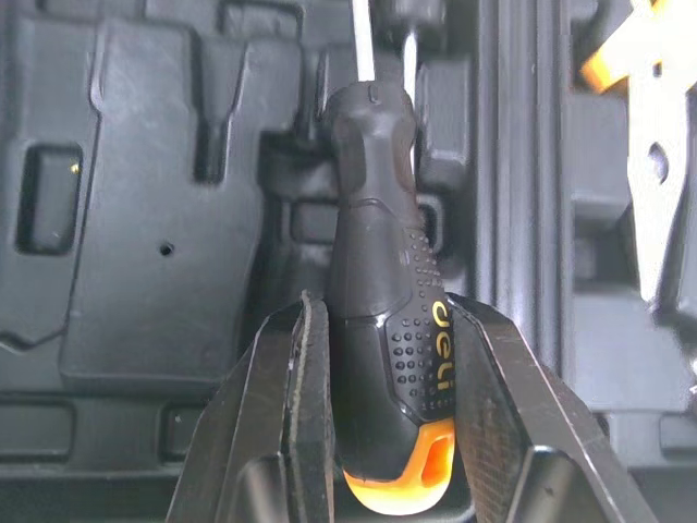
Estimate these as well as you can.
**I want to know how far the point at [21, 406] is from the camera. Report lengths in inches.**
4.2 in

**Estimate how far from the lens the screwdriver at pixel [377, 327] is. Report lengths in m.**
0.078 m

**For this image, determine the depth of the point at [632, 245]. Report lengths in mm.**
127 mm

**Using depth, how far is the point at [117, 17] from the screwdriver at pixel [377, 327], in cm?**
10.6 cm

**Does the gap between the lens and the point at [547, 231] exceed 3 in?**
Yep

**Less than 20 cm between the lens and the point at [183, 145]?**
Yep

